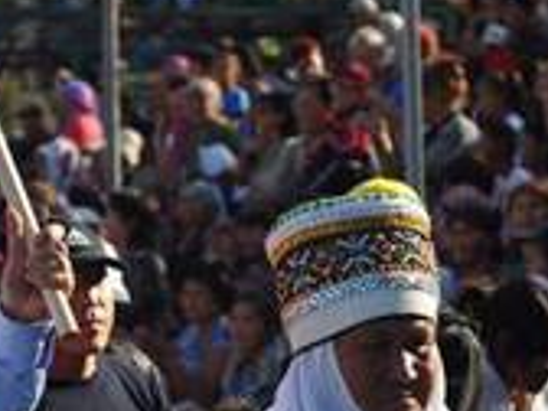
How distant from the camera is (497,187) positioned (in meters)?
13.4

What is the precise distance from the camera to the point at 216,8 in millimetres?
25042

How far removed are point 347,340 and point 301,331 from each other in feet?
0.31

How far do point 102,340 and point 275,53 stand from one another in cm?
1636

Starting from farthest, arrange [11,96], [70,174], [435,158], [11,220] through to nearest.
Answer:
[11,96]
[70,174]
[435,158]
[11,220]

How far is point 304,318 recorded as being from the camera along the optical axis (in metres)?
6.14

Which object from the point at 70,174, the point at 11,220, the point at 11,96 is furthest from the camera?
the point at 11,96

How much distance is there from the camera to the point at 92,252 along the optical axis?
747 cm

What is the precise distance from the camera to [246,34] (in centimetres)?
2526

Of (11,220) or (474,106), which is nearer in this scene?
(11,220)

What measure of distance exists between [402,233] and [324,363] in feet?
0.92

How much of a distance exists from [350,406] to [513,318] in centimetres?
261

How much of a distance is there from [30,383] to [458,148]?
8.53 meters

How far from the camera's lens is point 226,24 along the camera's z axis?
25140 mm

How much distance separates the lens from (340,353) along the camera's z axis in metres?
6.13

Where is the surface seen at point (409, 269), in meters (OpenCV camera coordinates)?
(0.25, 0.12, 6.14)

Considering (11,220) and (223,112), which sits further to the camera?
(223,112)

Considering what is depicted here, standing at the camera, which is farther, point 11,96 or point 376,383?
point 11,96

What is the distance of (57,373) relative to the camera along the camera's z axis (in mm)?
8234

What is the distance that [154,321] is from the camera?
13.4 metres

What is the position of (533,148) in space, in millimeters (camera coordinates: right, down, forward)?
(1053, -232, 13654)

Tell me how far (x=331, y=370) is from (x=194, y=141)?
11.3 m

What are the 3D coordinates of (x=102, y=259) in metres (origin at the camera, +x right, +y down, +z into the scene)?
(-0.39, 0.12, 7.57)
